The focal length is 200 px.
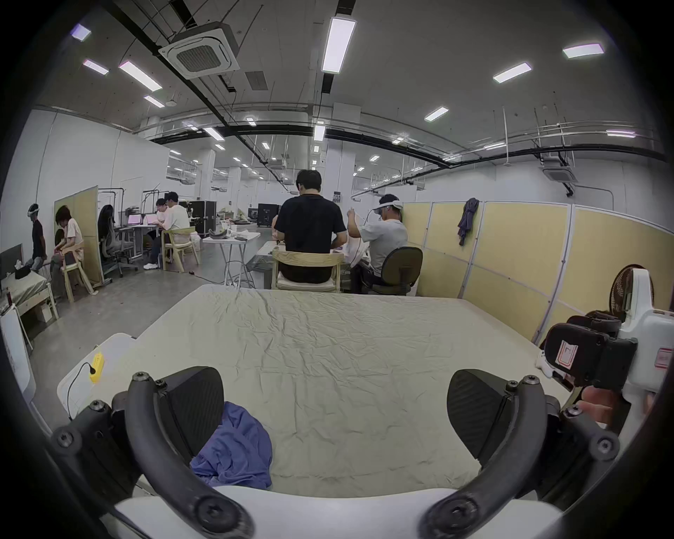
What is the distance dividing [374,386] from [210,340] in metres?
0.622

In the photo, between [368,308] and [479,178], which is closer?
[368,308]

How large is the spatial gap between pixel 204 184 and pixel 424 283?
7779 millimetres

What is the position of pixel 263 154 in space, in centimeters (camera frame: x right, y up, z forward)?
(-296.7, 464.8, 680.6)

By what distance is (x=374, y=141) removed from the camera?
5.507 meters

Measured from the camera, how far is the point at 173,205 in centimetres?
238.9

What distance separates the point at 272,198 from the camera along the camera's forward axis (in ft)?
23.920

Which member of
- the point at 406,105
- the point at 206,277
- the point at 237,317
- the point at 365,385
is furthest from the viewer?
the point at 406,105

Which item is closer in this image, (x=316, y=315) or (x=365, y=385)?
(x=365, y=385)

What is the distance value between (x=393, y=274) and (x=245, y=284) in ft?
5.366

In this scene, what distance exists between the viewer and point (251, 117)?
4.928 m

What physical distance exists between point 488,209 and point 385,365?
184.4 cm

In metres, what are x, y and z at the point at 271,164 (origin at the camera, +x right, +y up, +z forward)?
(-2.583, 4.216, 6.940)

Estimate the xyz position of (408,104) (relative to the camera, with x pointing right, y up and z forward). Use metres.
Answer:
(2.341, 5.420, 4.761)

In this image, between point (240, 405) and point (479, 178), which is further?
point (479, 178)

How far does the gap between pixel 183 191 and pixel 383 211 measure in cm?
760.4

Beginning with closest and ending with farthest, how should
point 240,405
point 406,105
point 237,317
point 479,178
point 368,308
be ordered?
point 240,405
point 237,317
point 368,308
point 406,105
point 479,178

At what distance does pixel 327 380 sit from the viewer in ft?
1.872

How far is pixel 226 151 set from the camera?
6233mm

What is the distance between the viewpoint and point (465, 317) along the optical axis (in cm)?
109.8

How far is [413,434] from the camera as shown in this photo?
38.2 cm

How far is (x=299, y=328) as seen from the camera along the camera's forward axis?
845 millimetres

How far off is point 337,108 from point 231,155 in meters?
4.485
